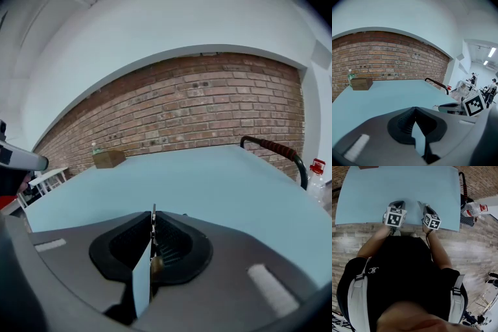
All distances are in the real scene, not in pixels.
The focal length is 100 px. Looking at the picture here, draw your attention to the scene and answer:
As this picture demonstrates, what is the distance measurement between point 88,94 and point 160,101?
66.9cm

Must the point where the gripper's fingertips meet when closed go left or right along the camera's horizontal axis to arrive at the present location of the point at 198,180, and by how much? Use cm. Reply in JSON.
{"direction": "right", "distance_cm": 13.2}

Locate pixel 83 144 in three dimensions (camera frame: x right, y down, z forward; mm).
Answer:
(-934, -248, 860)

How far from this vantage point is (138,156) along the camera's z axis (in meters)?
0.768

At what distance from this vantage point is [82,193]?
343 millimetres

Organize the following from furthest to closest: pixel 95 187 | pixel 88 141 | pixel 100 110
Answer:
pixel 88 141, pixel 100 110, pixel 95 187

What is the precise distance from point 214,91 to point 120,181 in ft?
2.616

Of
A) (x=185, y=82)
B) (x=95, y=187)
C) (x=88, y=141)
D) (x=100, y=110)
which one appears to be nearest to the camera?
(x=95, y=187)

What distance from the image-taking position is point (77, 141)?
85.5cm

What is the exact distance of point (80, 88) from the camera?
19.48 inches

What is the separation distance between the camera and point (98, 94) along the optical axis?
0.627 meters

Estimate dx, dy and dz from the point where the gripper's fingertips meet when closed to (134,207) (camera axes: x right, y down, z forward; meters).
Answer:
(-0.063, 0.067, 0.149)

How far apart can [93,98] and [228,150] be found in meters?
1.177

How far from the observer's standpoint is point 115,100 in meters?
0.642

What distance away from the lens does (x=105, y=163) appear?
58.8 centimetres

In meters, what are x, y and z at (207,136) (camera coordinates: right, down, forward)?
(0.300, -0.207, 0.662)

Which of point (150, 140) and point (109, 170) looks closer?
point (109, 170)

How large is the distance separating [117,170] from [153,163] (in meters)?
0.224

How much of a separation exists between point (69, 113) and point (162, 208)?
1.429 metres

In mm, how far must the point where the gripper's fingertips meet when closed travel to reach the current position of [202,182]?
253

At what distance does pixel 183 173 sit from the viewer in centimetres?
39.3

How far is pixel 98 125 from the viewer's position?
75.0 cm

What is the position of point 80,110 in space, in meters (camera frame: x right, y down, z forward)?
(-0.893, -0.589, 0.708)

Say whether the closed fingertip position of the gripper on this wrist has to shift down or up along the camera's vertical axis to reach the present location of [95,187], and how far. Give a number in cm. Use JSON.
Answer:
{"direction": "down", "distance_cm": 5.5}

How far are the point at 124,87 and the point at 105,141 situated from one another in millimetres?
512

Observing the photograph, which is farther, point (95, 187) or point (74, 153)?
point (74, 153)
